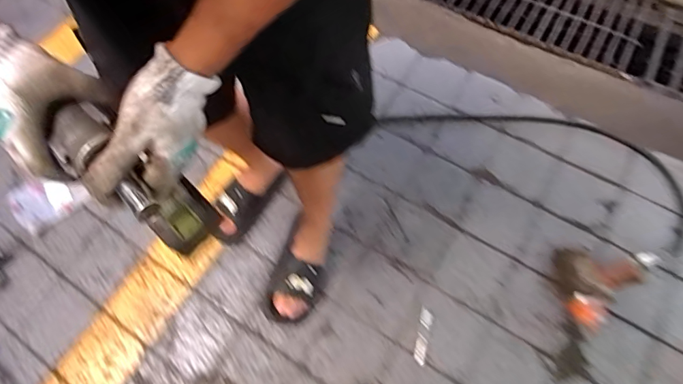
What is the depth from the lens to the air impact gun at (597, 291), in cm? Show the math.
Opposite edges: (551, 260), (662, 260)
Real size across the line of sight ≈ 24.1 cm
Size in the image = 662 - 551 = 111 px
Focal length ≈ 450 px
Depth = focal length × real size / size in the image = 450 × 24.1 / 111 = 97.7 cm
